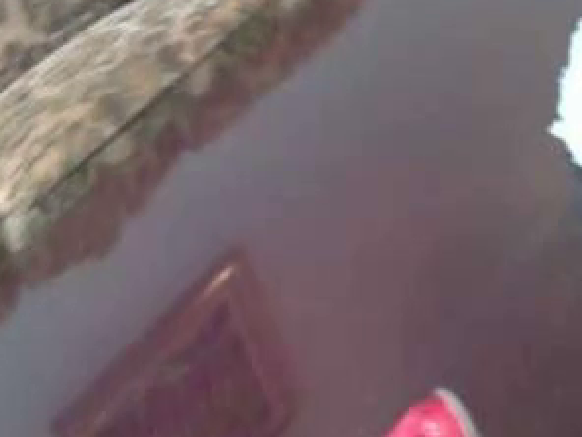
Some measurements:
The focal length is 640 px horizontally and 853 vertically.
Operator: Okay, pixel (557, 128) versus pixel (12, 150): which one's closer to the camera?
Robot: pixel (557, 128)
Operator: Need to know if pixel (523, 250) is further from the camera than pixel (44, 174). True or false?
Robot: false
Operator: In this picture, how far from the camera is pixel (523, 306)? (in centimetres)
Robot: around 31.6 centimetres
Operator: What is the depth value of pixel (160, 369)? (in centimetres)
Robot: around 40.1 centimetres
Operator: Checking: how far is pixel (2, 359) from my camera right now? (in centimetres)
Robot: around 49.2 centimetres
